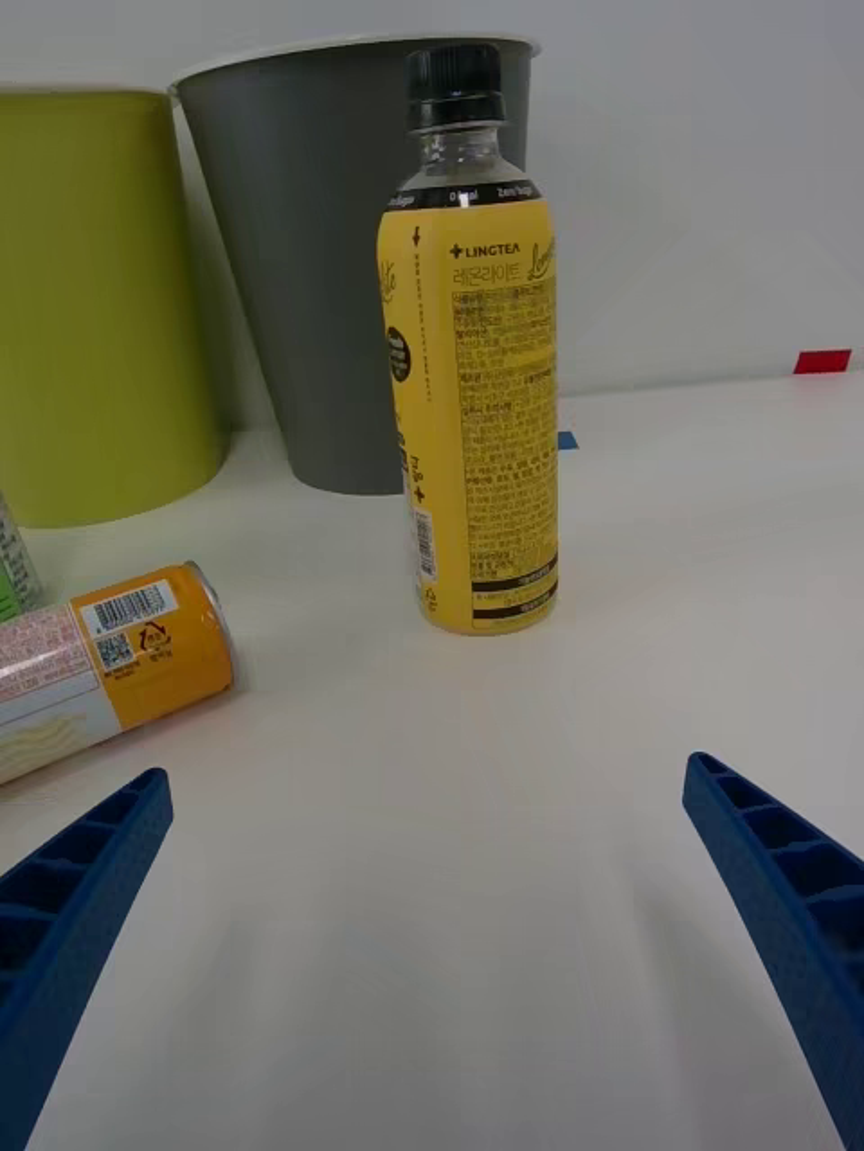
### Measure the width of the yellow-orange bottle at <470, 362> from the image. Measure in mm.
approx. 60 mm

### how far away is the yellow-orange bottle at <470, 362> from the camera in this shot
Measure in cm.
approx. 23.7 cm

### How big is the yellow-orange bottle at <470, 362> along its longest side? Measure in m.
approx. 0.203 m

